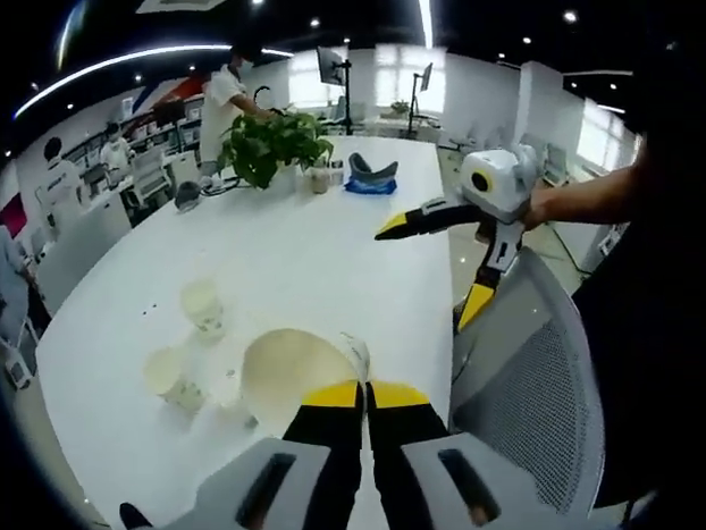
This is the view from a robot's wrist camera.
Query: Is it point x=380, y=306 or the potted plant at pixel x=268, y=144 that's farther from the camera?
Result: the potted plant at pixel x=268, y=144
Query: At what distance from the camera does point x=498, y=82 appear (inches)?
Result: 130 inches
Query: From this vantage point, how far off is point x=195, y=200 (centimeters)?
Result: 80 centimeters
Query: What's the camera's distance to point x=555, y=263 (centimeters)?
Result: 170 centimeters
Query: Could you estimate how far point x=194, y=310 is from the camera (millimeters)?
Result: 301 millimeters
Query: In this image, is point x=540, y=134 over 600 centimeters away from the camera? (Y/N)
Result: N
